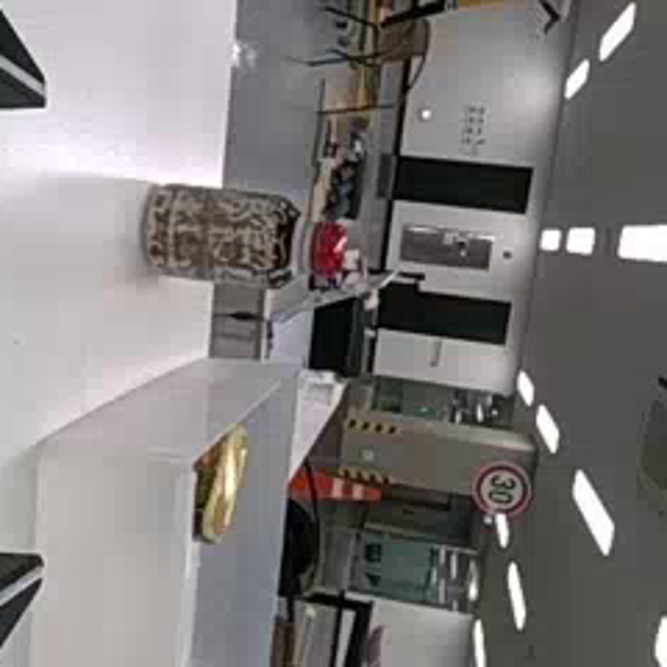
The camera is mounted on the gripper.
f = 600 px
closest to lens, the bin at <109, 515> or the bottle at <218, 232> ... the bin
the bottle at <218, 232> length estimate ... 104 mm
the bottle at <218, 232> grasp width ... 60 mm
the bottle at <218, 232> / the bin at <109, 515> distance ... 185 mm
